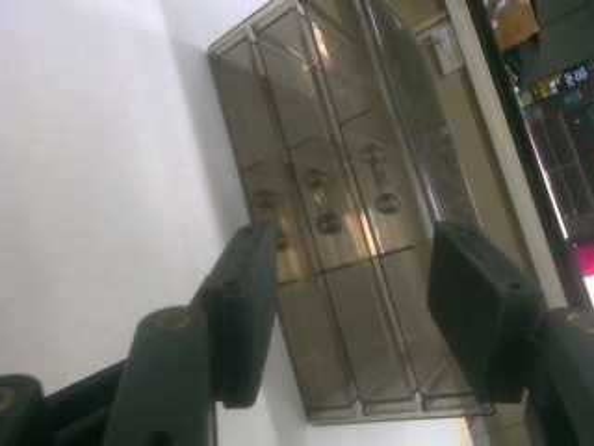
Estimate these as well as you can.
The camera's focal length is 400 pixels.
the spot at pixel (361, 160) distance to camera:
20 centimeters.
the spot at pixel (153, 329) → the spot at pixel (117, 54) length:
18 centimeters.
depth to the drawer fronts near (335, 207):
21 centimeters.
